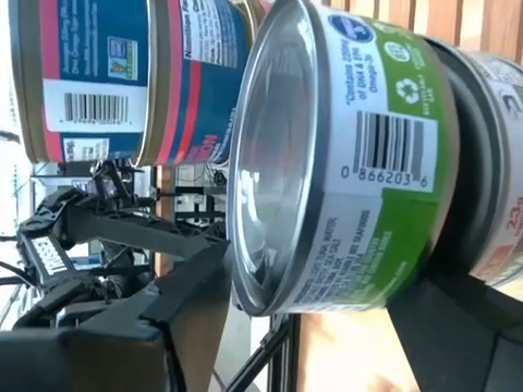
Operator: the depth at the tin near (343,159)? I need it in m.
Robot: 0.068 m
Operator: how about the tin near (343,159), up or down from the gripper axis in the gripper cam?
Robot: up
